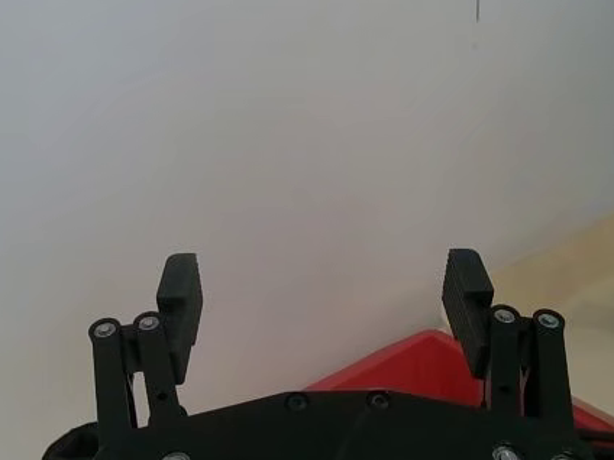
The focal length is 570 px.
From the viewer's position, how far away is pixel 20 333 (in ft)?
1.342

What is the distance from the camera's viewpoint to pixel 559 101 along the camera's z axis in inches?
25.77

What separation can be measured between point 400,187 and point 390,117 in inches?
2.81

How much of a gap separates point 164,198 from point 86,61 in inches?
4.58

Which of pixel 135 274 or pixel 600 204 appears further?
pixel 600 204

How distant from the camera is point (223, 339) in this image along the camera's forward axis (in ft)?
1.649

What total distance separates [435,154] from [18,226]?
0.386 m

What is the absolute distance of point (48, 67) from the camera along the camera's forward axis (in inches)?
14.69

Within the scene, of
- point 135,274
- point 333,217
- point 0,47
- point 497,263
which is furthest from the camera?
point 497,263

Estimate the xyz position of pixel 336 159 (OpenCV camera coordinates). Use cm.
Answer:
(2.7, -6.4, 51.8)

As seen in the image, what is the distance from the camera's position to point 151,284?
0.456 meters

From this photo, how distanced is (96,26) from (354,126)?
23.4 centimetres

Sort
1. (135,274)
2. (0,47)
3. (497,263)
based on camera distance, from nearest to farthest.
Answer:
1. (0,47)
2. (135,274)
3. (497,263)

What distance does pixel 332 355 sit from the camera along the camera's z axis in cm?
57.4

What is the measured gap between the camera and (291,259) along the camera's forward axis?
0.526 metres

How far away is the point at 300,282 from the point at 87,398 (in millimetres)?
206

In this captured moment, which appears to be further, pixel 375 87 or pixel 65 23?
pixel 375 87

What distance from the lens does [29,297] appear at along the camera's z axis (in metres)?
0.408

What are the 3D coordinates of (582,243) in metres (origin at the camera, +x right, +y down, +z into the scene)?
(0.303, 0.015, 0.625)

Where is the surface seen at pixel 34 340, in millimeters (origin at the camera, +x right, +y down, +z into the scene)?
(-199, 81, 415)

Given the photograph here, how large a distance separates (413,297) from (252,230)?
0.215 meters

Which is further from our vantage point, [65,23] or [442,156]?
[442,156]

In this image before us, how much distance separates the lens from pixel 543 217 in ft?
2.269
